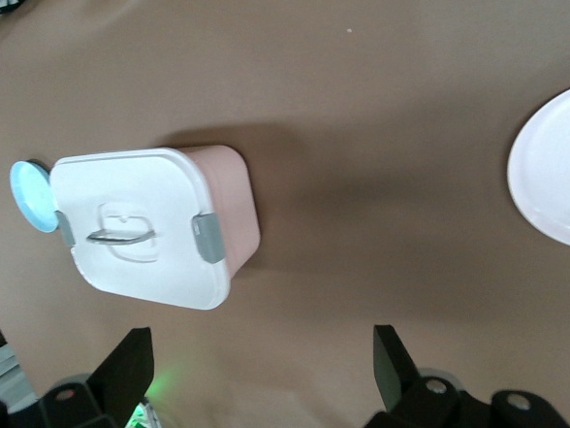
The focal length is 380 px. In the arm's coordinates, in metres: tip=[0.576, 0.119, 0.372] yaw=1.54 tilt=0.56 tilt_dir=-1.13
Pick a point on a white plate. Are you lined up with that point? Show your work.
White plate: pixel (552, 165)
Going straight down, the gripper lands at: (421, 150)
Error right in the picture ≈ 0.139 m
Error up in the picture ≈ -0.001 m
Picture right, in the arm's axes = (cos(yaw), sin(yaw)) = (cos(1.54), sin(1.54)) = (0.031, 1.000)
Picture up, in the arm's axes = (-sin(yaw), cos(yaw)) = (-1.000, 0.031)
Move = error right × picture right + error up × picture up = 0.139 × (0.031, 1.000) + (-0.001) × (-1.000, 0.031) = (0.005, 0.139) m
Goal = tip + move = (0.576, 0.119) + (0.005, 0.139) = (0.581, 0.258) m
Distance to move = √(0.005² + 0.139²) = 0.139 m
Lined up (within 0.02 m)? 0.139 ≥ 0.02, so no
